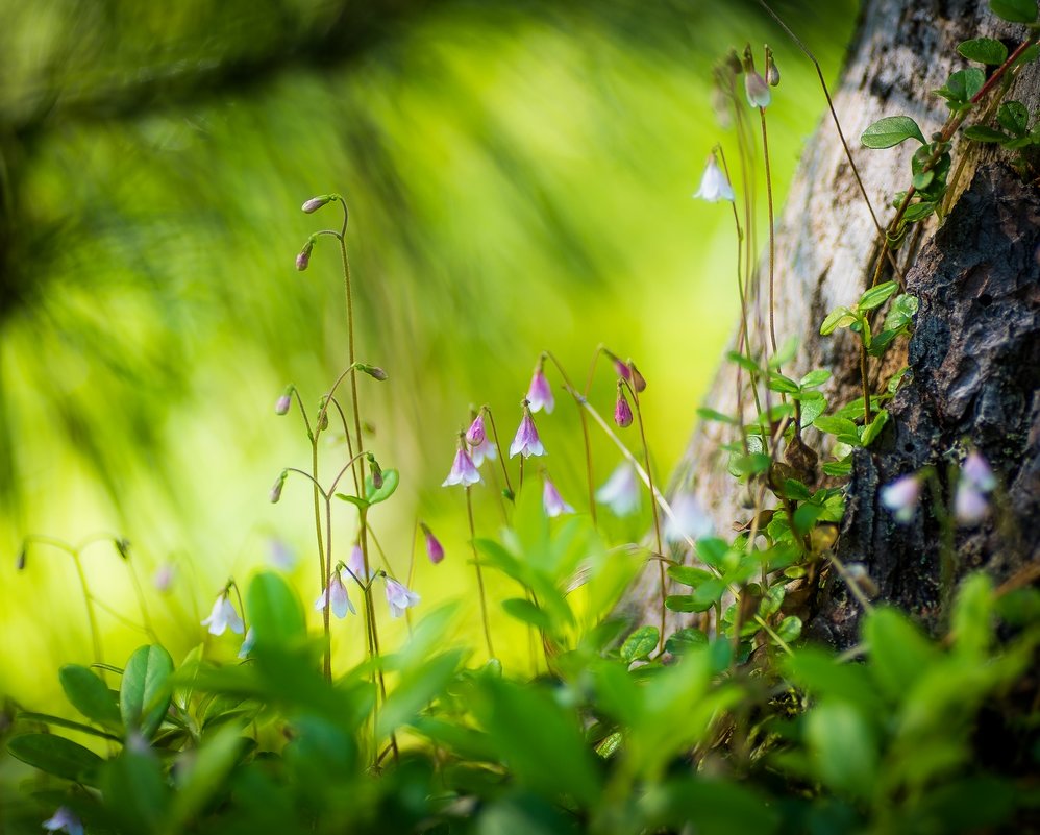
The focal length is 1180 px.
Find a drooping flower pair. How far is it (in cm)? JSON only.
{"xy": [973, 490], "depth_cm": 20.2}
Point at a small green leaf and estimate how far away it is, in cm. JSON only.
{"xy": [55, 756], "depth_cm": 21.1}
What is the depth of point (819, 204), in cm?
29.7
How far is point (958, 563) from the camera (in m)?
0.22
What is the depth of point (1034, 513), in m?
0.21
